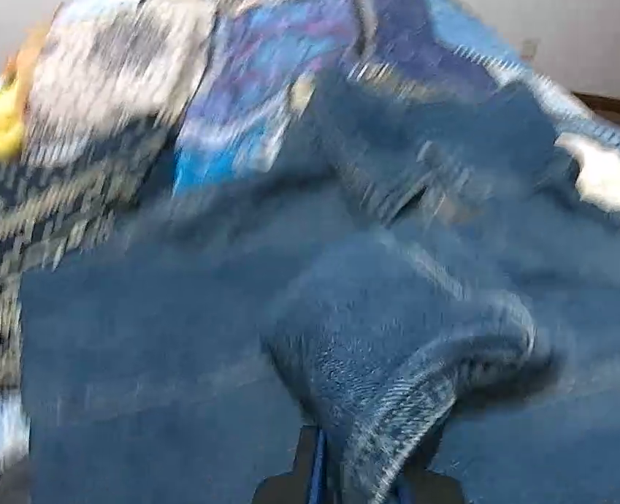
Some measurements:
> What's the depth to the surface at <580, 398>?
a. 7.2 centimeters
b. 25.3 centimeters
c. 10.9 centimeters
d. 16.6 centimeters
d
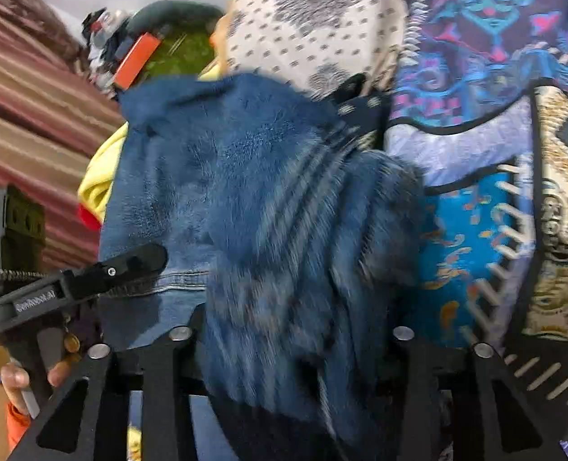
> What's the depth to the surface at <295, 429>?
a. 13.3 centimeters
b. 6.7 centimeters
b
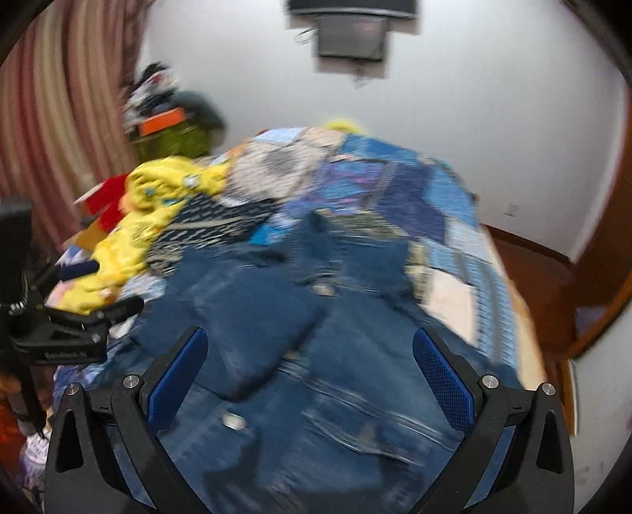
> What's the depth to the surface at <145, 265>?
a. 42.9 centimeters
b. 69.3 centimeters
a
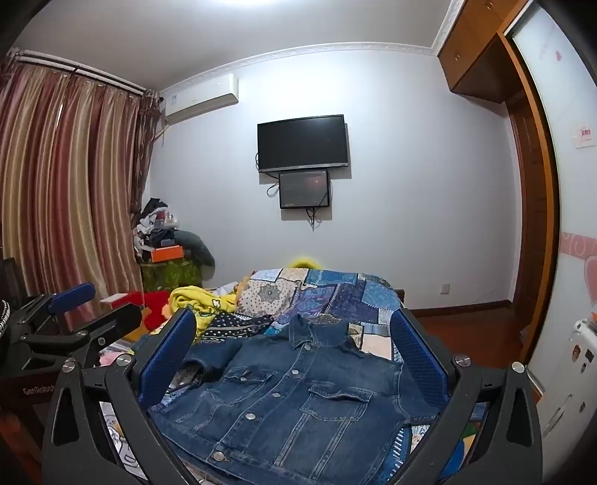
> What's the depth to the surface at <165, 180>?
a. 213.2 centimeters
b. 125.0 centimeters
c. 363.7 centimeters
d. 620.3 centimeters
a
